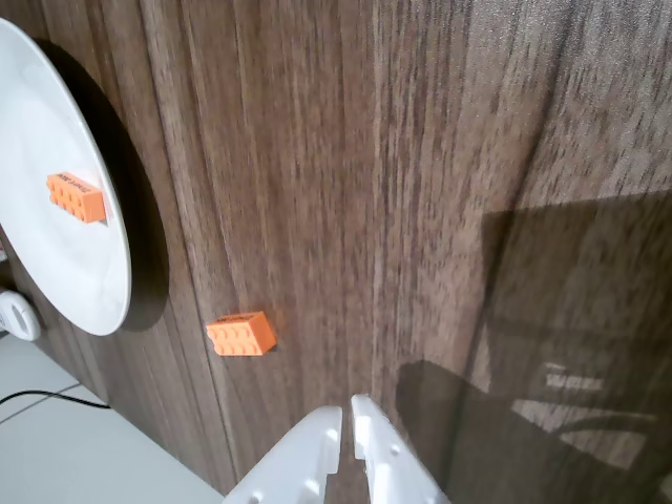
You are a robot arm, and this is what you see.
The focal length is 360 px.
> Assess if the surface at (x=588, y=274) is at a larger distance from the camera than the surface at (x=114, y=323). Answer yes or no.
No.
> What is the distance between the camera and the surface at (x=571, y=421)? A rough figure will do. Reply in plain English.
The distance between the lens and the surface at (x=571, y=421) is 108mm.
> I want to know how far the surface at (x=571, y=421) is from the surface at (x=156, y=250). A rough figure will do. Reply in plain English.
From the surface at (x=571, y=421) to the surface at (x=156, y=250) it is 204mm.
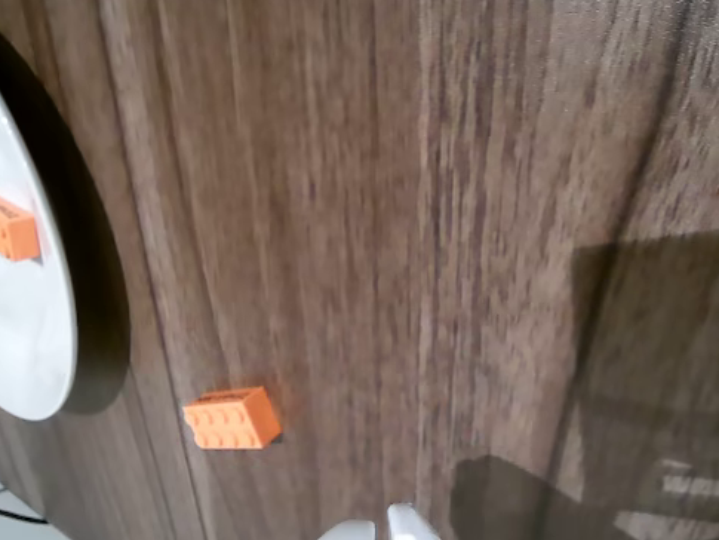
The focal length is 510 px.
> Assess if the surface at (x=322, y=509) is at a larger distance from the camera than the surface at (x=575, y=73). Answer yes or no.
Yes.
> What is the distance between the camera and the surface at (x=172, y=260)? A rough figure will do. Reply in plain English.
The distance between the lens and the surface at (x=172, y=260) is 177mm.
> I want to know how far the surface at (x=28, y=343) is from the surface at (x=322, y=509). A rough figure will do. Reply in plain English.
From the surface at (x=28, y=343) to the surface at (x=322, y=509) it is 168mm.
